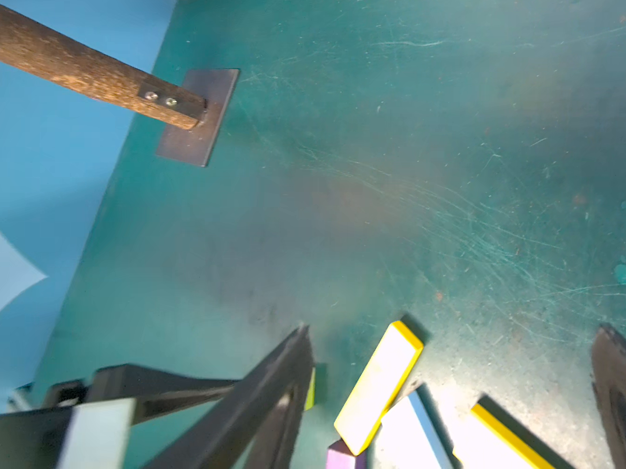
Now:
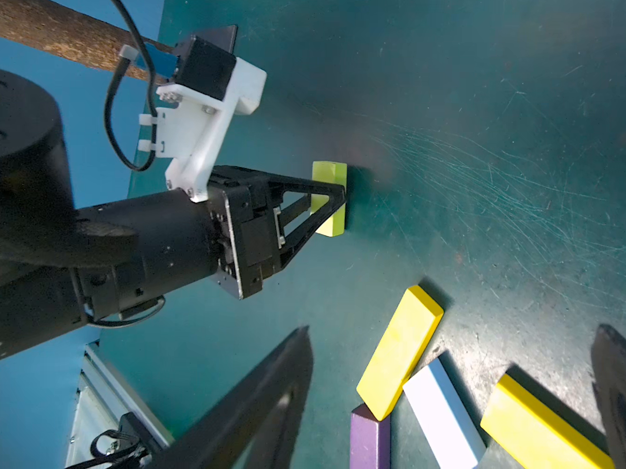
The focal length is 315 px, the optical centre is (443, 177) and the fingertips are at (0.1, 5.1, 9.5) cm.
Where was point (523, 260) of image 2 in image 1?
[495, 298]
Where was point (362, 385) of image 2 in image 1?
[340, 420]
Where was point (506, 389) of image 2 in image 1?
[479, 416]
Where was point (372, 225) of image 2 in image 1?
[360, 264]
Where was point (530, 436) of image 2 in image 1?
[499, 460]
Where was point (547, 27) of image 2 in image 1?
[519, 105]
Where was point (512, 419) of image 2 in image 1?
[483, 445]
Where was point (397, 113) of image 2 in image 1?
[389, 164]
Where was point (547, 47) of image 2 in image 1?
[519, 121]
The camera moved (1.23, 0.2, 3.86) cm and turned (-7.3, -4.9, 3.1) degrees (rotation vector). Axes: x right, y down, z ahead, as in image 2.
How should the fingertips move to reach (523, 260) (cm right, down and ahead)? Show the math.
In image 1: (495, 298)
Lens distortion: small
Without the rotation = (495, 298) rotated by (7.3, 4.9, -3.1) degrees = (526, 252)
Shift in y = 252 - 260 = -8 px, too small to triangulate
Depth: about 21.2 cm
Right of the camera: about 5.4 cm
Down from the camera: about 5.2 cm
From the fingertips = (right, down, depth) - fingertips = (5.4, 5.2, 21.2) - (0.1, 5.1, 9.5) = (5.3, 0.1, 11.7) cm
Would closing now pinch that exact spot? no
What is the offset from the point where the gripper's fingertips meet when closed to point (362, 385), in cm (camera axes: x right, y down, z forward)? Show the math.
In image 1: (340, 420)
Lens distortion: small
Without the rotation = (340, 420) rotated by (7.3, 4.9, -3.1) degrees = (387, 361)
Shift in x = 387 - 362 = 25 px
Pixels from centre = 387 - 443 = -56 px
Depth = (focal length * move right - pixels from centre * move ahead) / shift = (315 * 1.23 - (-56) * 3.86) / 25 = (387.45 - (-216.16)) / 25 = 603.61 / 25 = 24.1 cm
Right of the camera: about -6.2 cm
Down from the camera: about 14.9 cm
From the fingertips = (right, down, depth) - fingertips = (-6.2, 14.9, 24.1) - (0.1, 5.1, 9.5) = (-6.3, 9.8, 14.6) cm
Would closing now pinch that exact spot? no
